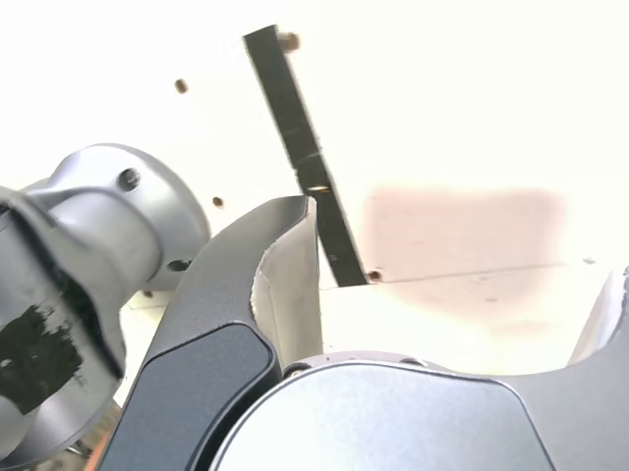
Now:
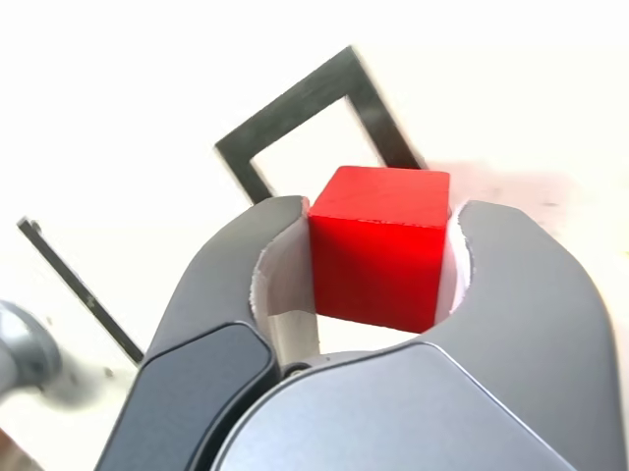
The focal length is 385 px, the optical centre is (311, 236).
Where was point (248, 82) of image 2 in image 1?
out of view
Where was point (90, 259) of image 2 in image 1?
[365, 121]
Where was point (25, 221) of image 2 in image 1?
[267, 33]
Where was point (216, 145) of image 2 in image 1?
out of view
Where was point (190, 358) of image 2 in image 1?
on the gripper
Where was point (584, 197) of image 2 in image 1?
out of view
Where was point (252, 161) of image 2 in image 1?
out of view
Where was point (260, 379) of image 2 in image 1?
on the gripper
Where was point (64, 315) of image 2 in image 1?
[251, 198]
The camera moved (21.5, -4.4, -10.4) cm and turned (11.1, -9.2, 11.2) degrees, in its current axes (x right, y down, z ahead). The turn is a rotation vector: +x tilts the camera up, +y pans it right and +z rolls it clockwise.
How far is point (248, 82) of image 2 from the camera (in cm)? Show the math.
In image 1: out of view, so can't triangulate
Estimated depth ≈ 20.0 cm
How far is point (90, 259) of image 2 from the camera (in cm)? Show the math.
In image 1: (365, 121)
Lens distortion: small
With the camera's turn undone = (365, 121) rotated by (-11.1, 9.2, -11.2) degrees = (410, 182)
Parallax in x = 410 - 90 = 320 px
Pixels from centre = 410 - 311 = 99 px
Depth = (focal length · move right - pixels from centre · move ahead) / parallax = (385 · 21.5 - 99 · (-10.4)) / 320 = (8277.5 - (-1029.6)) / 320 = 9307.1 / 320 = 29.1 cm
